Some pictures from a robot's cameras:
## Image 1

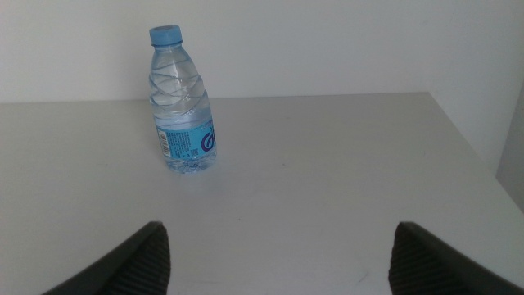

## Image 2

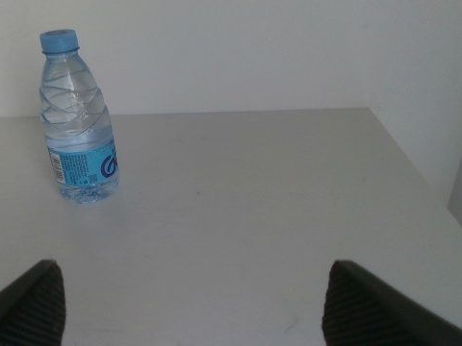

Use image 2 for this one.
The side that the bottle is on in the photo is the left.
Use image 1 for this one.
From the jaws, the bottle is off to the left as seen in the photo.
